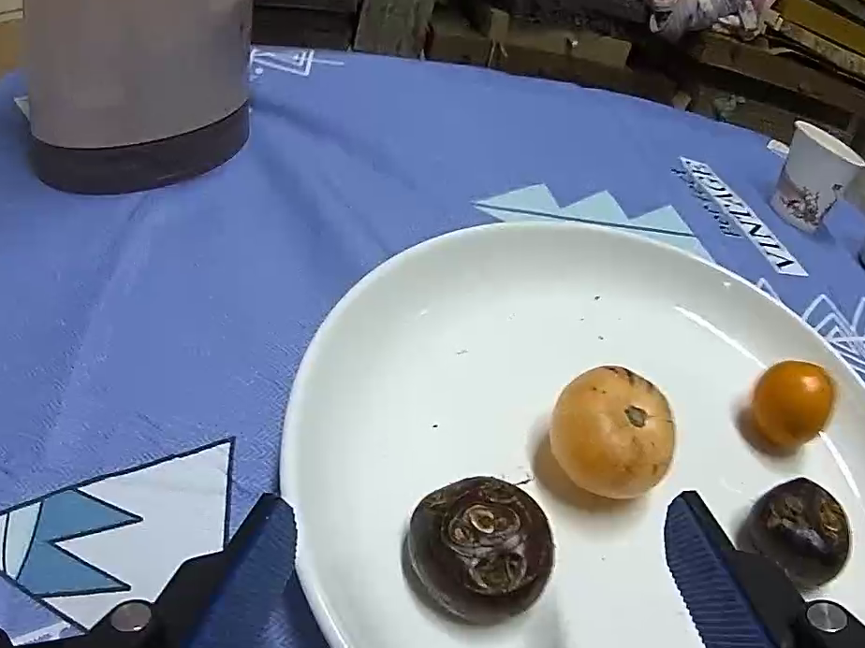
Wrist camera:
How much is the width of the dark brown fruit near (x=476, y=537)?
It's about 40 mm across.
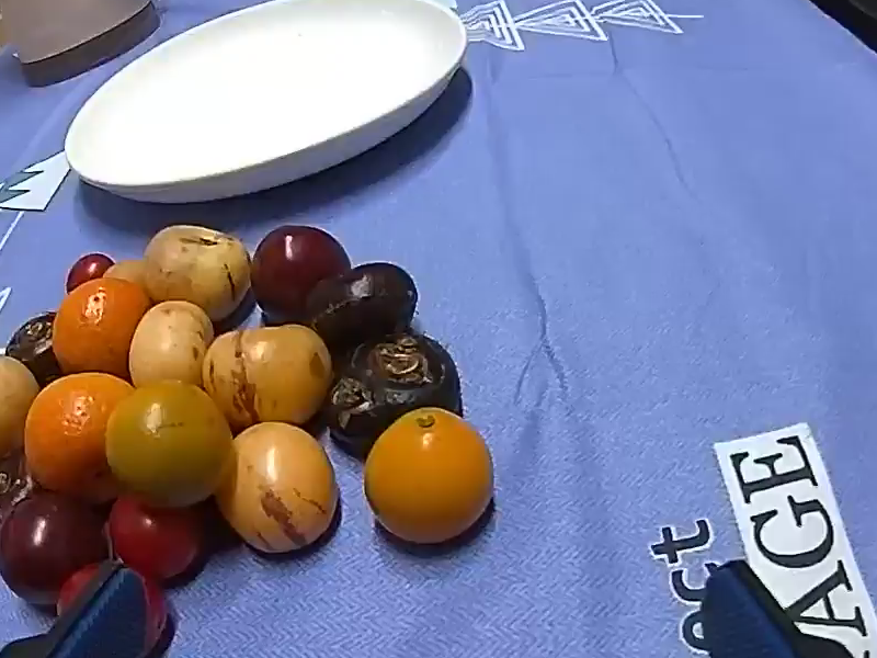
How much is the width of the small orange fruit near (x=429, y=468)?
It's about 38 mm across.
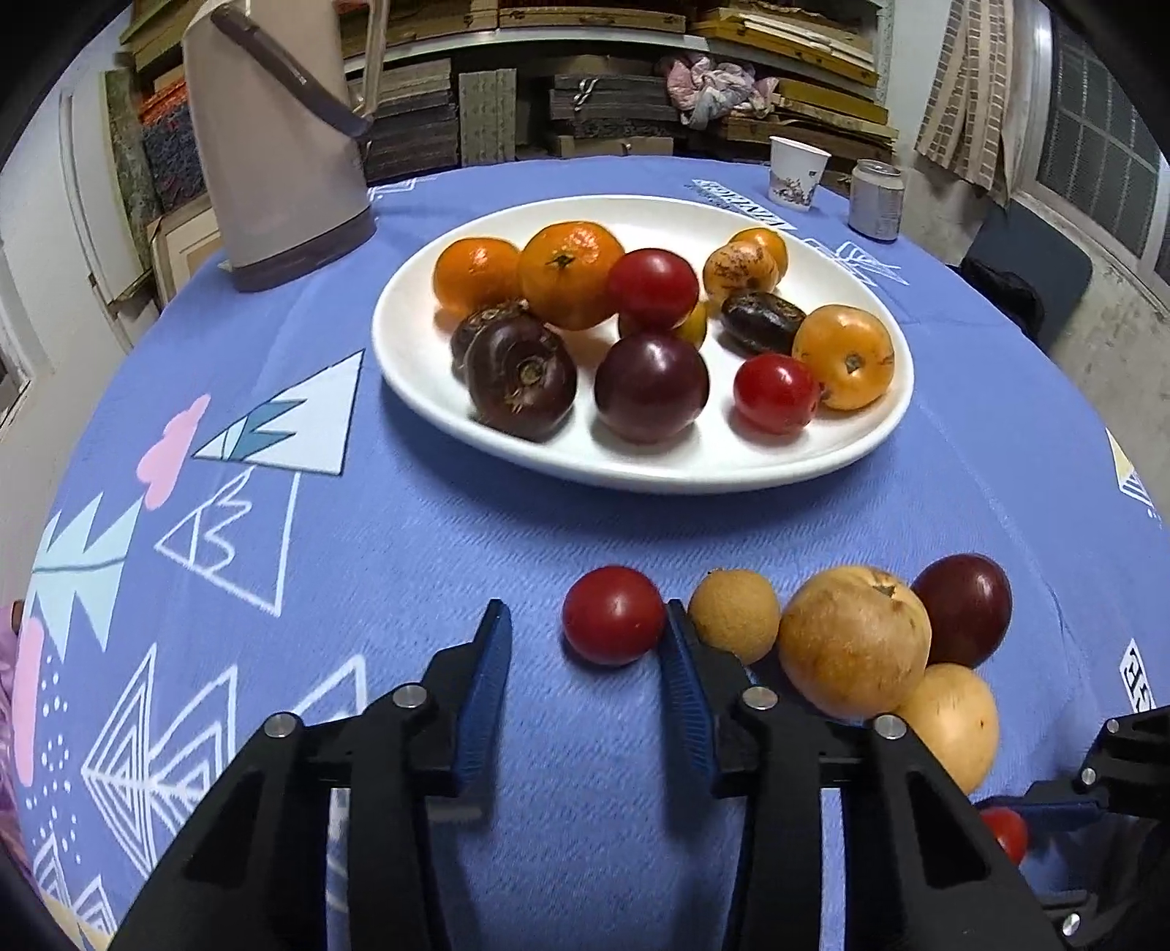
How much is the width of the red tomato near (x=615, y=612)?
It's about 26 mm across.
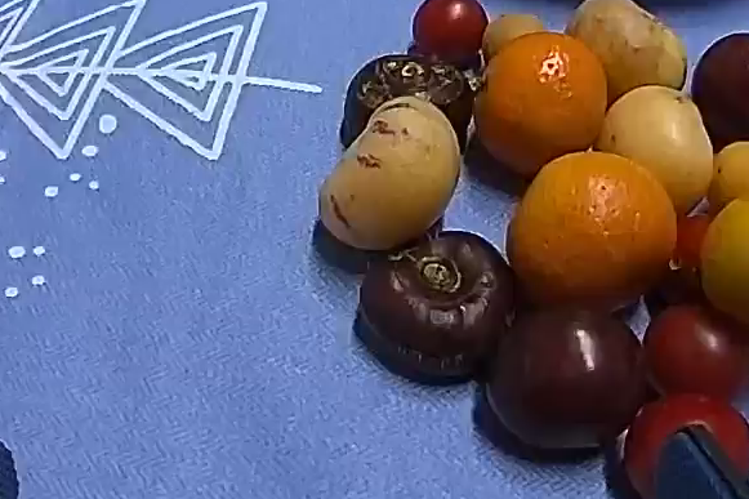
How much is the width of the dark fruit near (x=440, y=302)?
It's about 41 mm across.
